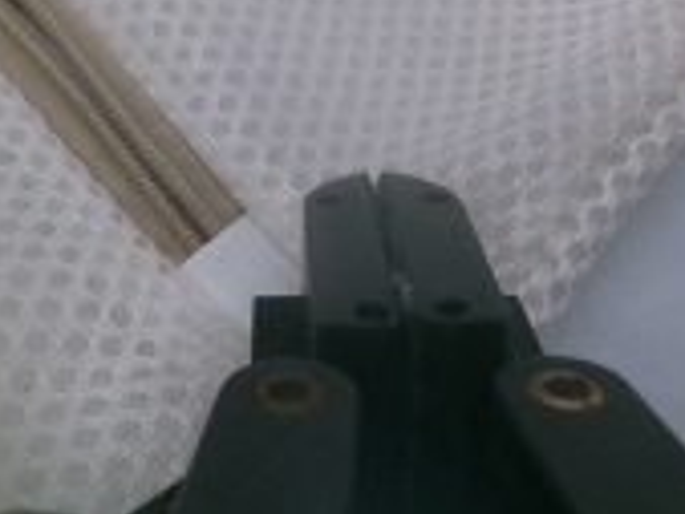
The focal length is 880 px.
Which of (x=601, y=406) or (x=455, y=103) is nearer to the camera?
(x=601, y=406)

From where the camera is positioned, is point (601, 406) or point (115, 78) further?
point (115, 78)

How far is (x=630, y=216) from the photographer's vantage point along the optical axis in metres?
0.114

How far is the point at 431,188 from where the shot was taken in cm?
9.5

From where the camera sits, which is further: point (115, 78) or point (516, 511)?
point (115, 78)

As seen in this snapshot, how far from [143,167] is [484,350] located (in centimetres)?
4.9

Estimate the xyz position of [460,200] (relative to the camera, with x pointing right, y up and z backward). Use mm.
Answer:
(12, 6, -93)

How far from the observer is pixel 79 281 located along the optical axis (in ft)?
0.310

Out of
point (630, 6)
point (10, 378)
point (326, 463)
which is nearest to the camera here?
point (326, 463)

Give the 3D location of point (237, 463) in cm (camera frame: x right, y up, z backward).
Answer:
(-0.7, -1.4, -6.1)

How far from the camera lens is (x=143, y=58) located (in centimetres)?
11.3

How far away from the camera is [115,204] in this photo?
0.328ft

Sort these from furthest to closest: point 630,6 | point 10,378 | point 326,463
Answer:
1. point 630,6
2. point 10,378
3. point 326,463

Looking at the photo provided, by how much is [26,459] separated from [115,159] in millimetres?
36

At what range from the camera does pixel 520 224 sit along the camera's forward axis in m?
0.099

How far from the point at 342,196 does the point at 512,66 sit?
39 mm

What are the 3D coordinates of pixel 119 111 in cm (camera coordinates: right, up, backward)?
(-2.8, 1.8, -10.8)

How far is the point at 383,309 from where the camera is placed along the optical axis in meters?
0.077

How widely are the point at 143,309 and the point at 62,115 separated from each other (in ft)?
0.099

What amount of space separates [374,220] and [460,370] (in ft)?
0.071

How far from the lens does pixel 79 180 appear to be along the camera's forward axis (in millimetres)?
101

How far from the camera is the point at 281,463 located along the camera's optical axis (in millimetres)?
61

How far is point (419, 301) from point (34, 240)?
0.046 meters
